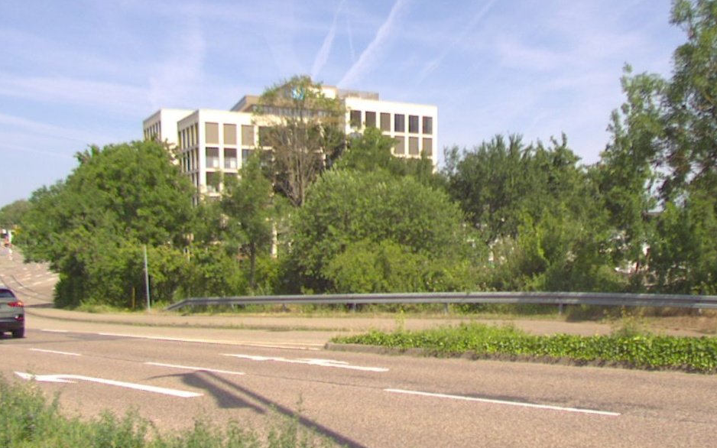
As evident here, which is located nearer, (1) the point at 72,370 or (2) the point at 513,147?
(1) the point at 72,370

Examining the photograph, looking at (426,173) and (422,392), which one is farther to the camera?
(426,173)

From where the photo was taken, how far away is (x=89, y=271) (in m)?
50.6

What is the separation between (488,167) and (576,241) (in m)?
18.7

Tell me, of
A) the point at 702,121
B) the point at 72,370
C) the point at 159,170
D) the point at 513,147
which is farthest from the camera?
the point at 159,170

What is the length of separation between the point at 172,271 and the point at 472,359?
33071 mm

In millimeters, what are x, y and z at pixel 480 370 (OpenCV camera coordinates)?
(1939, 2249, 11851)

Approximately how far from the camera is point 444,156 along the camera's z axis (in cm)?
4886

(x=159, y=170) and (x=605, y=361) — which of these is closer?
(x=605, y=361)

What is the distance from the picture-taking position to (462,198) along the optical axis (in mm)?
46313

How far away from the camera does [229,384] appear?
35.7 ft

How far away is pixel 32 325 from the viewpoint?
823 inches

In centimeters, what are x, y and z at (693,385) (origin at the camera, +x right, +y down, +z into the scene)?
(421, 197, 923)

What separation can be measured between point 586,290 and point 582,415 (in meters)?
15.8

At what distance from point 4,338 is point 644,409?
58.8 ft

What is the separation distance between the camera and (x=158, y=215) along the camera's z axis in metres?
61.4

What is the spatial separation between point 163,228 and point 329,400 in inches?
2169

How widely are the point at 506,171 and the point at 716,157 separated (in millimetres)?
24766

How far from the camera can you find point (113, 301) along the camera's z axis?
4688cm

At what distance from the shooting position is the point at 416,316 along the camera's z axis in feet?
80.2

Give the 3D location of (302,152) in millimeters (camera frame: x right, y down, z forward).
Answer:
(-4326, -5422, 60886)

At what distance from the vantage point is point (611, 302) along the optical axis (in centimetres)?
1955

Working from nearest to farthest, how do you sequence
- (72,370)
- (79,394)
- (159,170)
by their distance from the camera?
1. (79,394)
2. (72,370)
3. (159,170)
